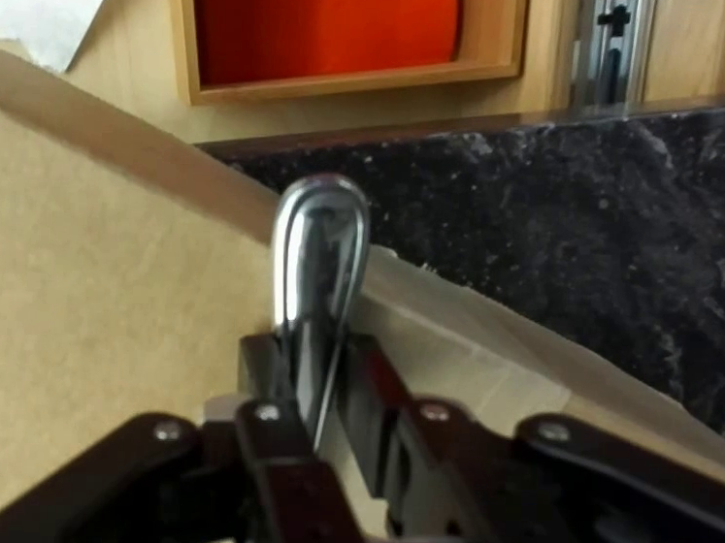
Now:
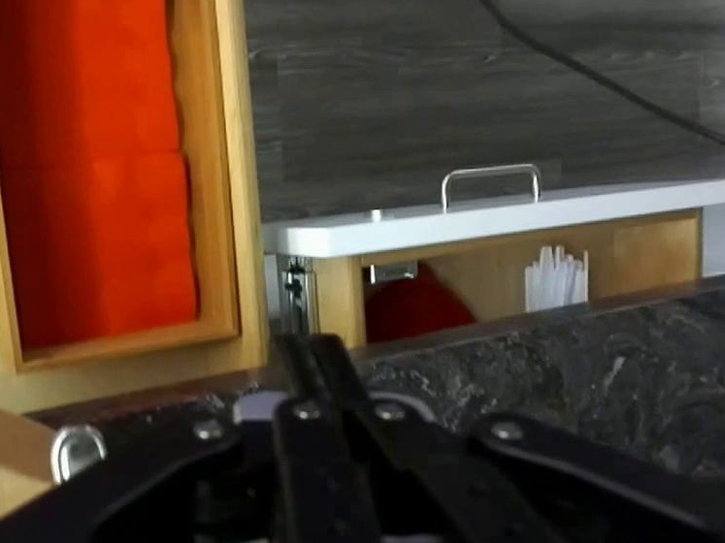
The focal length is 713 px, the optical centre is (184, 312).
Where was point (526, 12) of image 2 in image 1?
out of view
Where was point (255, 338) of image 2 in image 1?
[544, 79]
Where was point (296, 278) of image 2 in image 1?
[621, 4]
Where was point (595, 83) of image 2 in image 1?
out of view
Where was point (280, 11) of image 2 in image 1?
out of view
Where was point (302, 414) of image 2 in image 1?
on the gripper
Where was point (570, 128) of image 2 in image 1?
out of view
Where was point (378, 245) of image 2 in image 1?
out of view
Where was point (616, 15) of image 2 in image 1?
out of view
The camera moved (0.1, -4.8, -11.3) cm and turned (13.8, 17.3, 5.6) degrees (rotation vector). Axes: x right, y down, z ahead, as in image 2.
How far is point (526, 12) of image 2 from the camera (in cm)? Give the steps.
Same point in image 1: out of view, so can't triangulate
Estimated depth ≈ 161.0 cm
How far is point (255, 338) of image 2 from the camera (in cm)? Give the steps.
Same point in image 1: (544, 79)
Lens distortion: small
Without the rotation = (544, 79) rotated by (-13.8, -17.3, -5.6) degrees = (280, 252)
Shift in y = 252 − 338 = -86 px
Pixels from centre = 252 − 312 = -60 px
Depth = (focal length × move down − pixels from centre × move ahead) / shift = (713 × (-4.8) − (-60) × (-11.3)) / (-86) = (-3422.4 − 678) / (-86) = -4100.4 / (-86) = 47.7 cm
